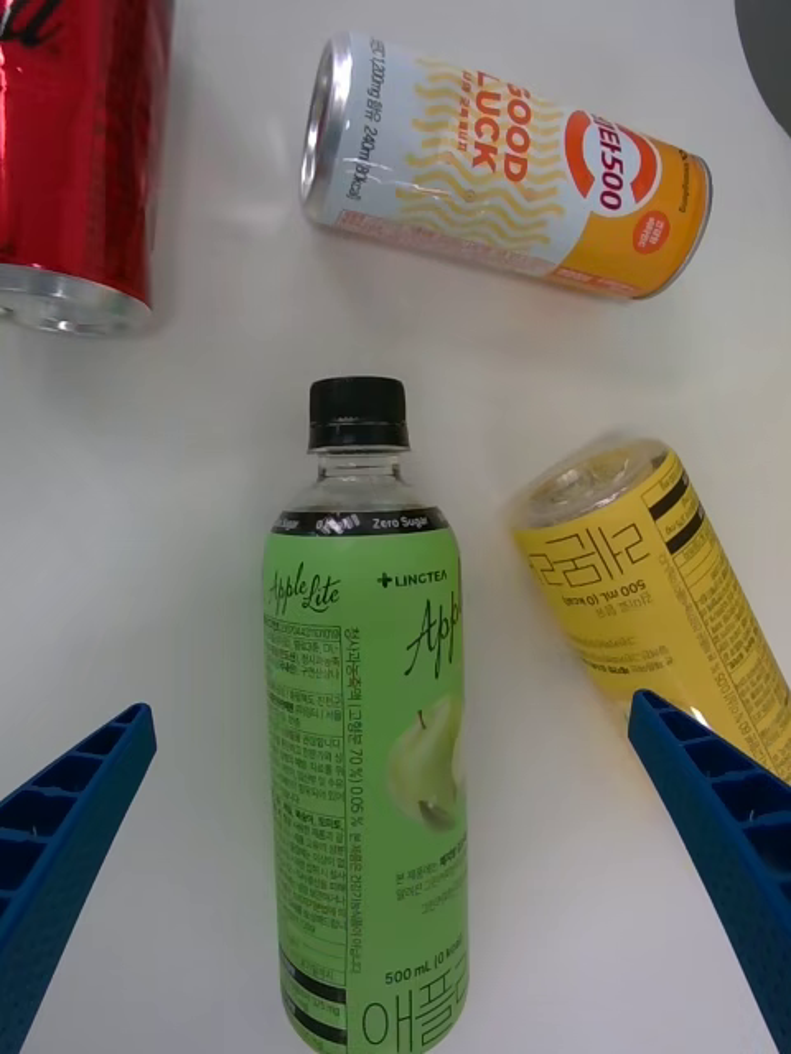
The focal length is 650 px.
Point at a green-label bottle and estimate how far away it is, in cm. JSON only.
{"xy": [371, 741], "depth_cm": 18.1}
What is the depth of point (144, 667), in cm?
22.1
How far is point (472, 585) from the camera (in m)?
0.258
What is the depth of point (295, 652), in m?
0.185
